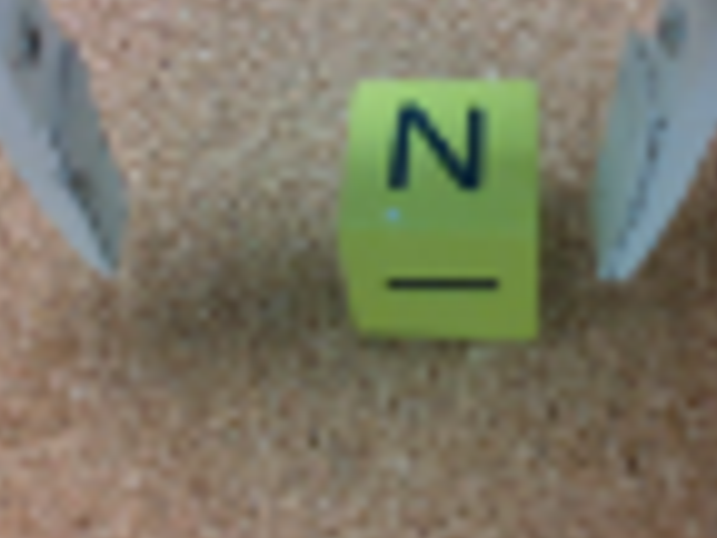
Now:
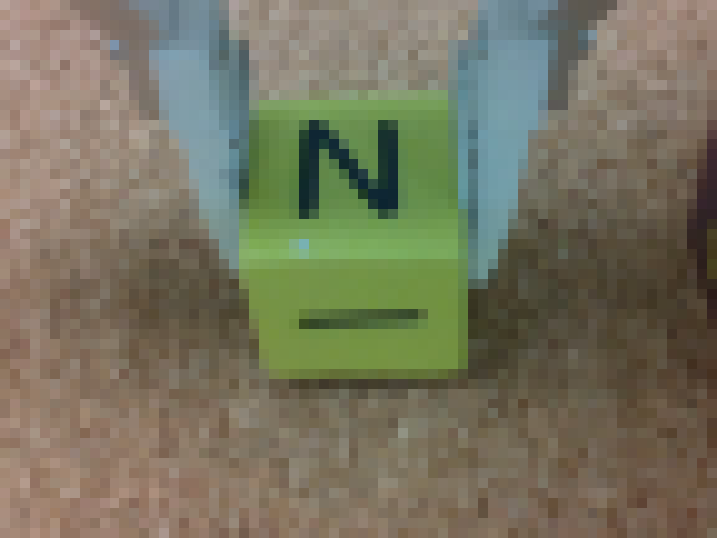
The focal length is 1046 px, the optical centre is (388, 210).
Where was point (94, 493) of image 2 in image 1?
[198, 417]
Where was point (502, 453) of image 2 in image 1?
[568, 367]
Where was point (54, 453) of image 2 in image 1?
[157, 387]
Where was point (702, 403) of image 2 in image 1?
out of view
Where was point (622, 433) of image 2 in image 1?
[675, 345]
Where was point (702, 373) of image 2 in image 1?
out of view
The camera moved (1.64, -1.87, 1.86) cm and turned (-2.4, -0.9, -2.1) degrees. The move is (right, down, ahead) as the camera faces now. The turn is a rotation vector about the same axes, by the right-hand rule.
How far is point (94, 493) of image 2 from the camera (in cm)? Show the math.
In image 1: (198, 417)
Lens distortion: small
With the camera's turn undone = (198, 417) rotated by (2.4, 0.9, 2.1) degrees = (210, 365)
Shift in y = 365 − 493 = -128 px
Pixels from centre = 365 − 210 = 155 px
Depth = (focal length × move down − pixels from centre × move ahead) ÷ shift = (1046 × (-1.87) − 155 × 1.86) ÷ (-128) = (-1956.02 − 288.3) ÷ (-128) = -2244.32 ÷ (-128) = 17.5 cm
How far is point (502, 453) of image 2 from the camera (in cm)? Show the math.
In image 1: (568, 367)
Lens distortion: small
With the camera's turn undone = (568, 367) rotated by (2.4, 0.9, 2.1) degrees = (579, 330)
Shift in y = 330 − 453 = -123 px
Pixels from centre = 330 − 210 = 120 px
Depth = (focal length × move down − pixels from centre × move ahead) ÷ shift = (1046 × (-1.87) − 120 × 1.86) ÷ (-123) = (-1956.02 − 223.2) ÷ (-123) = -2179.22 ÷ (-123) = 17.7 cm
